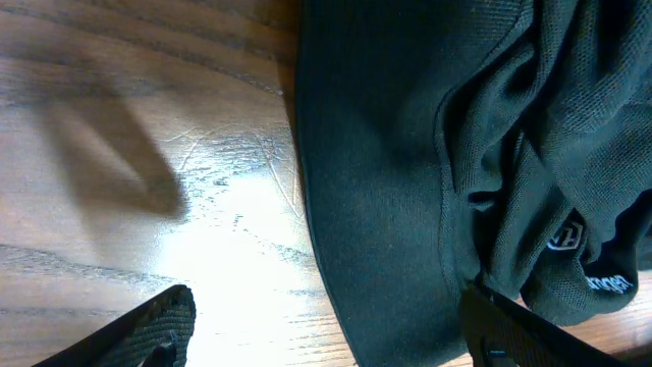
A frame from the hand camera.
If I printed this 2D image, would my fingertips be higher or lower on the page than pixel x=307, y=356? higher
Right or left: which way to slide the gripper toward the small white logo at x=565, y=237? right
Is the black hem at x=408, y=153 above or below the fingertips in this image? above
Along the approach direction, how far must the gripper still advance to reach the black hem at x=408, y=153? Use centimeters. 4.2
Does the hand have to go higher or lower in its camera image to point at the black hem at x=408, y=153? up
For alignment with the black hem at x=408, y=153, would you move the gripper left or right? right
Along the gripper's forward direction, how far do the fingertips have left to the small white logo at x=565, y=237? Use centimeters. 4.0
